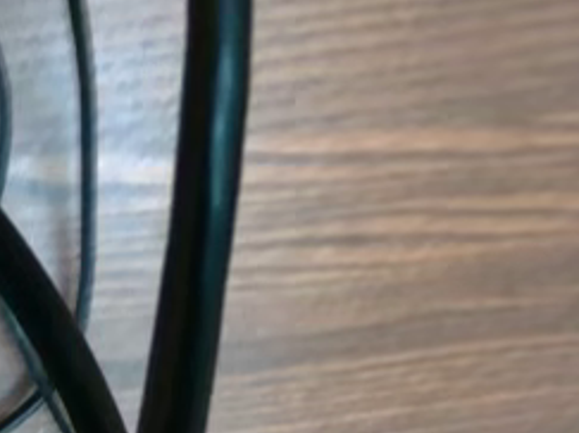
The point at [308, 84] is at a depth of 0.288 m.
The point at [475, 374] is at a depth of 0.320 m.
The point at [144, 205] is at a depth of 0.263 m.
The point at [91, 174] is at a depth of 0.255 m.
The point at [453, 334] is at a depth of 0.316 m.
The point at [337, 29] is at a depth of 0.292 m.
